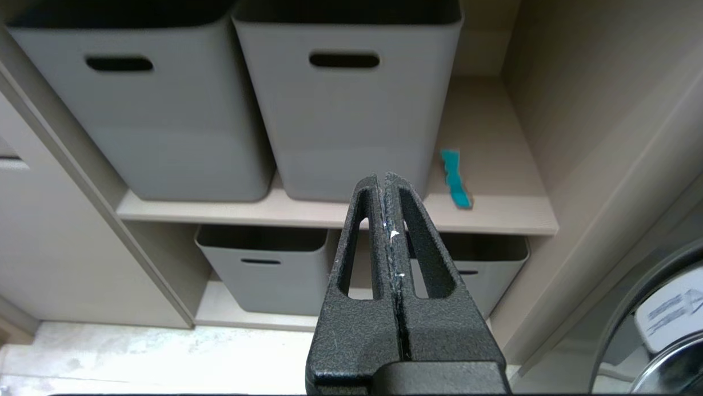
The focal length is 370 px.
Question: What distance separates the spot at pixel column 516, row 130 from the camera? Roughly is fine.
Answer: Approximately 744 mm.

Question: What distance is the spot at pixel column 583, row 336 from the camera at? Roughly is fine.
Answer: Approximately 510 mm.

Question: What's the difference between how far the spot at pixel column 470, row 114 is and how far the spot at pixel column 510, row 261 is from the camera? Roughly is fine.
Answer: Approximately 118 mm.

Question: How far would I have to move to get from the spot at pixel column 470, row 114 to the spot at pixel column 174, row 340 in a straight line? Roughly is fine.
Answer: Approximately 894 mm.

Question: depth from camera for the spot at pixel column 296, row 186
Roughly is fine.
Answer: Approximately 594 mm.

Question: i need the depth for the spot at pixel column 98, row 226
Roughly is fine.
Answer: Approximately 625 mm.

Question: How distant is the spot at pixel column 98, row 226 from the spot at pixel column 516, row 130? Roughly is fine.
Answer: Approximately 793 mm.

